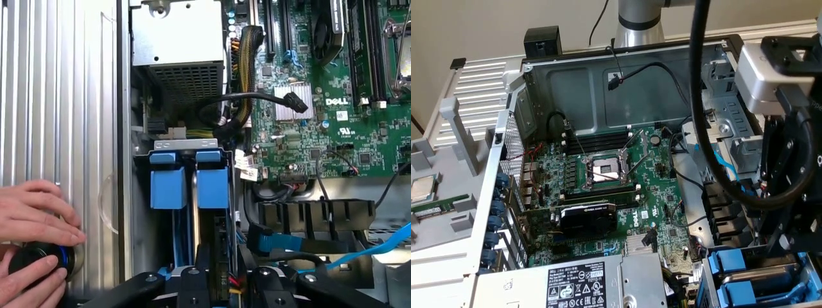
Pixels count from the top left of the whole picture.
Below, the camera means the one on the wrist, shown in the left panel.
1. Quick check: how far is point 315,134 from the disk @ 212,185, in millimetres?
~192 millimetres
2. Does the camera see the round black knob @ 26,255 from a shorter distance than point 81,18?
yep
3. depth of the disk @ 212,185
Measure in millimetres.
Close to 171 millimetres.
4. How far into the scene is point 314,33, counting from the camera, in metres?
0.288 metres.
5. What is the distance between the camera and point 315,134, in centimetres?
The camera is 30.5 centimetres from point 315,134.
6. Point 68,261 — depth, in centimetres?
I'd say 30.3 centimetres.
